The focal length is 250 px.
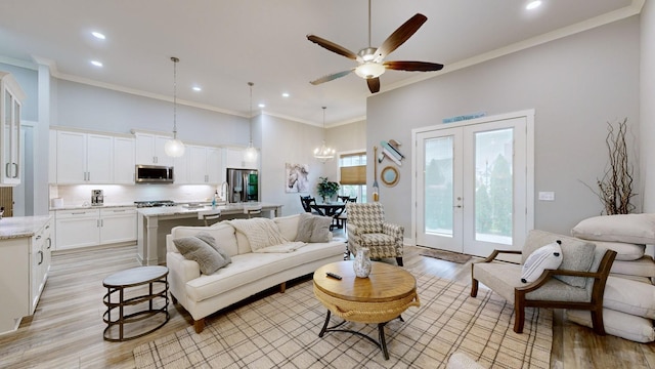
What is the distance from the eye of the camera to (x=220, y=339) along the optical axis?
7.34 ft

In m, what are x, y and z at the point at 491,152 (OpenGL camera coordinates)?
(2.84, 0.56, -4.33)

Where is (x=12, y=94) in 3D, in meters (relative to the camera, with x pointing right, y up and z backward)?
(-3.67, 1.04, -2.93)

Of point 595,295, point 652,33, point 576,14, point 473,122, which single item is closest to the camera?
point 595,295

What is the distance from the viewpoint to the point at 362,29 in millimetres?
3600

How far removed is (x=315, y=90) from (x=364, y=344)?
5.25 meters

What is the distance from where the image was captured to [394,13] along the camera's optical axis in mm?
3252

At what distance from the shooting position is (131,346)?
7.01 ft

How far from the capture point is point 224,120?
7.44 metres

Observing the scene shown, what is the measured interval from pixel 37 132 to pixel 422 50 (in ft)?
22.7

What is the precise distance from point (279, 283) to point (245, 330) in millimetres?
801

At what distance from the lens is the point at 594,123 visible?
136 inches

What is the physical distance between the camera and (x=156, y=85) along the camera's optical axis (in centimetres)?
561

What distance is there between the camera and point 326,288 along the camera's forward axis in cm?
212

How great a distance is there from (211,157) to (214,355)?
5765 millimetres

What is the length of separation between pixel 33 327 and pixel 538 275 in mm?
4791

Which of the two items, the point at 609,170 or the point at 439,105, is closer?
the point at 609,170

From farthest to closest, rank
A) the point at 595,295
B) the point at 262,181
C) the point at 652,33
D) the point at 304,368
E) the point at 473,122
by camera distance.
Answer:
the point at 262,181, the point at 473,122, the point at 652,33, the point at 595,295, the point at 304,368

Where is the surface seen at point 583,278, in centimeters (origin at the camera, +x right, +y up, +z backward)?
(235, -86, -230)

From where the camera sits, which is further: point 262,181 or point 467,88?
point 262,181

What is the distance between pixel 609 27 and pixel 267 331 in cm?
560

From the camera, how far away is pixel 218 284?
2.44 m

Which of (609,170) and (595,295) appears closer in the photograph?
(595,295)
